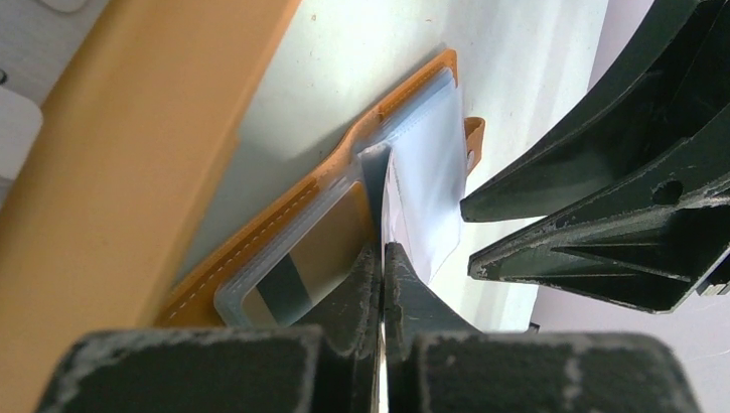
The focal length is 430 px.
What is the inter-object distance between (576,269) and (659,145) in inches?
2.40

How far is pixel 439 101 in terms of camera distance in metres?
0.177

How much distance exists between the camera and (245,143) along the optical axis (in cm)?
11.4

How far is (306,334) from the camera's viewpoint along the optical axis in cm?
3.5

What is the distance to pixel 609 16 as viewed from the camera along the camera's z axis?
1.913ft

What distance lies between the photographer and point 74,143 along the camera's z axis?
71mm

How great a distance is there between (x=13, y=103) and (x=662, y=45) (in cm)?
17.9

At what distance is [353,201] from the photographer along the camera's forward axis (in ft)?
0.467

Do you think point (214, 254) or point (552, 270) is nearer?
point (214, 254)

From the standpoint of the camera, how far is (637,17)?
1.852ft

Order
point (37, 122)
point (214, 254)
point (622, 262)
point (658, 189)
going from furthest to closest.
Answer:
1. point (622, 262)
2. point (658, 189)
3. point (214, 254)
4. point (37, 122)

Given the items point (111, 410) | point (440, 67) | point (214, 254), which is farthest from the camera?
point (440, 67)

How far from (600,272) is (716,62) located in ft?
0.282

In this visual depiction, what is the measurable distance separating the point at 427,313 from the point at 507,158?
0.830 ft

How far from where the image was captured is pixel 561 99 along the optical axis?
1.415 ft

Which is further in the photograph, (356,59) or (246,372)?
(356,59)

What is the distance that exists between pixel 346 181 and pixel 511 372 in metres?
0.113

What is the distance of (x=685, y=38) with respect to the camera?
141mm

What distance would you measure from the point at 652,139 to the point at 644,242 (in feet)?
0.149

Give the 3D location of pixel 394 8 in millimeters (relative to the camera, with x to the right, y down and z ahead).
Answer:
(11, -72, 155)

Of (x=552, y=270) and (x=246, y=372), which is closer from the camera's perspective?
(x=246, y=372)

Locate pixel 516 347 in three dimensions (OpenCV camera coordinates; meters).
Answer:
(0.012, 0.011, 0.032)

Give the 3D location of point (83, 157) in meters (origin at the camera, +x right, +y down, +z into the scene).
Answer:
(-0.044, -0.008, 0.070)
